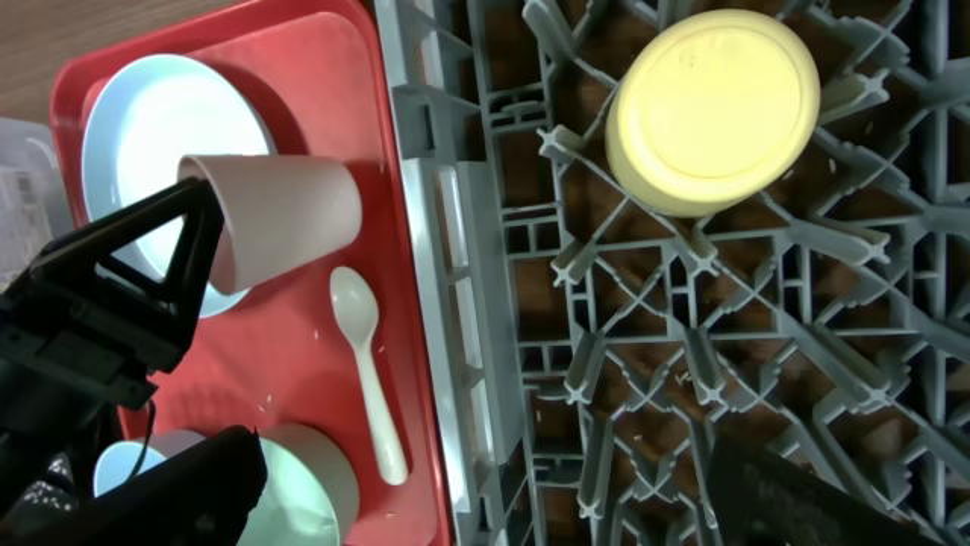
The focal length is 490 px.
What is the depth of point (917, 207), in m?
0.217
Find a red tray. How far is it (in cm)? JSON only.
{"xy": [264, 373], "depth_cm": 37.2}
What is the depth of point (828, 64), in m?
0.225
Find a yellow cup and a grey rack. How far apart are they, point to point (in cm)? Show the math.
Yellow cup: at (713, 119), depth ≈ 14.6 cm
Grey rack: at (510, 376), depth ≈ 27.6 cm
Difference in the image plane ≈ 11.7 cm
Depth difference = 27.6 - 14.6 = 13.0 cm
Straight-line distance = √(difference in the image plane² + depth difference²) = √(11.7² + 13.0²) = 17.5 cm
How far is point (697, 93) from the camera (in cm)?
14.6
